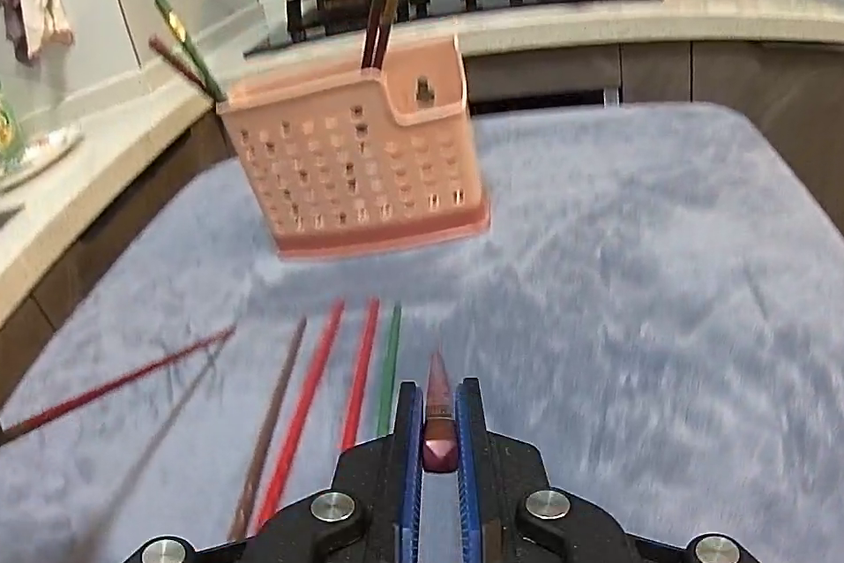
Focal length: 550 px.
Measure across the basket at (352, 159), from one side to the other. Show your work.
True size ≈ 16.1 cm
Edge pixels: (334, 56), (370, 252)
Size in the image = sqrt((370 - 334)^2 + (252 - 56)^2) = 199 px
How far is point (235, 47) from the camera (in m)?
1.046
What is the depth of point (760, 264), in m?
0.334
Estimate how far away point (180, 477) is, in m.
0.286
